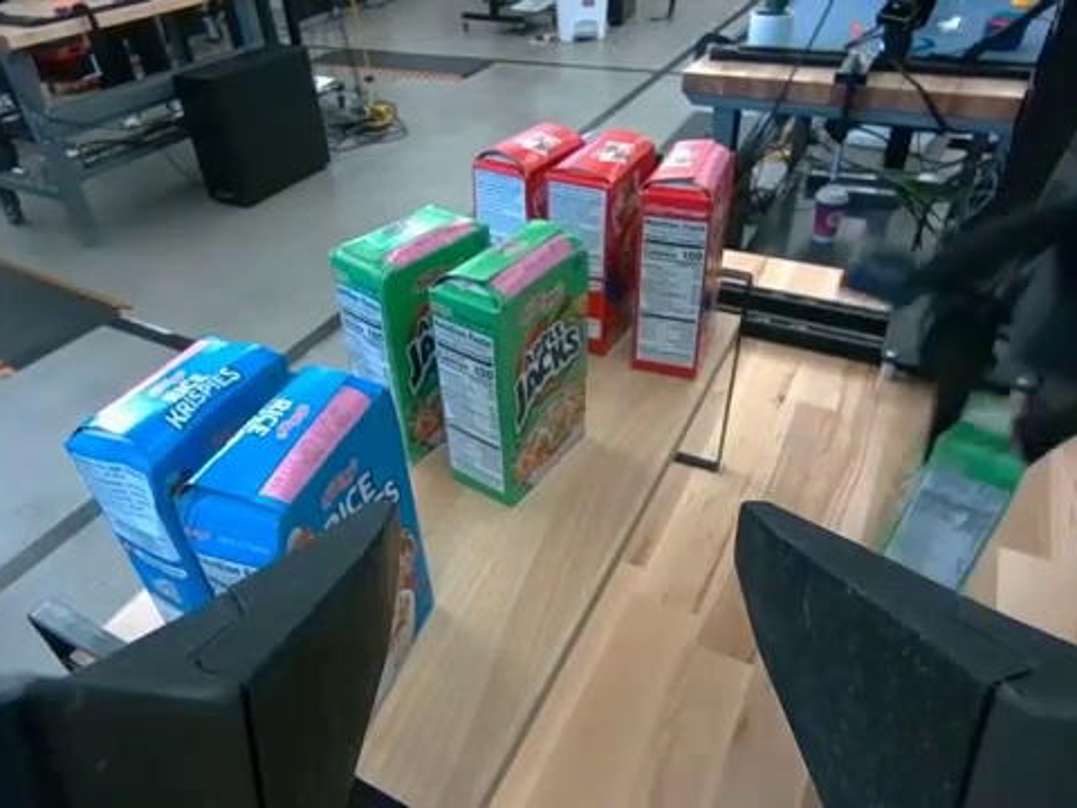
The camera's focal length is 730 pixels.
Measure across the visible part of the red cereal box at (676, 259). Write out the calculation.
Physical span ≈ 13.9 cm
Edges: (661, 370), (694, 139)
Apparent span = √((694 − 661)² + (370 − 139)²) = 233 px
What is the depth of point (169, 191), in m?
3.614
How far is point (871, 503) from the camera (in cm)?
56.5
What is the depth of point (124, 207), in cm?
347.6
